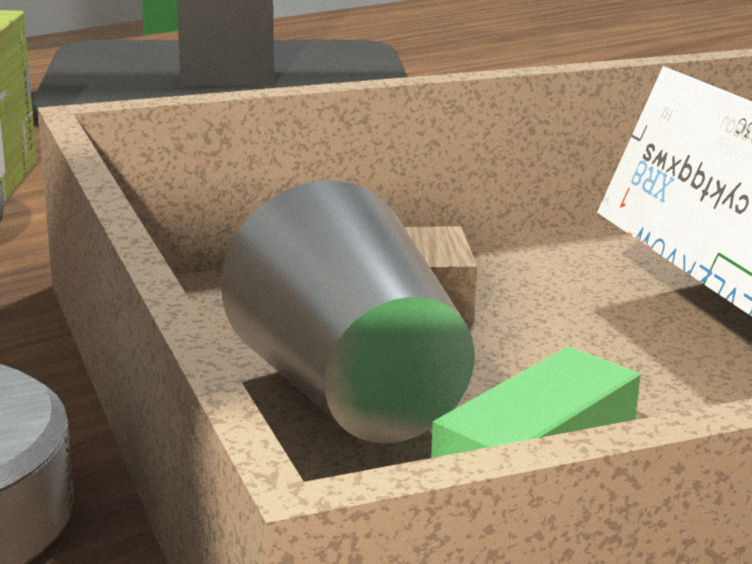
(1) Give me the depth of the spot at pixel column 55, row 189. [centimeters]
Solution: 49.9 centimeters.
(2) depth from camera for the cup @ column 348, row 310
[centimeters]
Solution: 39.6 centimeters.
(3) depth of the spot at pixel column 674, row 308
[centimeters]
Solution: 53.4 centimeters.
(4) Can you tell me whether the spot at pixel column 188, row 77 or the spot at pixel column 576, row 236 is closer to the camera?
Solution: The spot at pixel column 576, row 236.
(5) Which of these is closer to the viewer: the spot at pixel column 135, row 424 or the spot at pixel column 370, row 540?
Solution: The spot at pixel column 370, row 540.
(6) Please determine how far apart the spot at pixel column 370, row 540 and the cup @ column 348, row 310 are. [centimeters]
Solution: 12.9 centimeters.
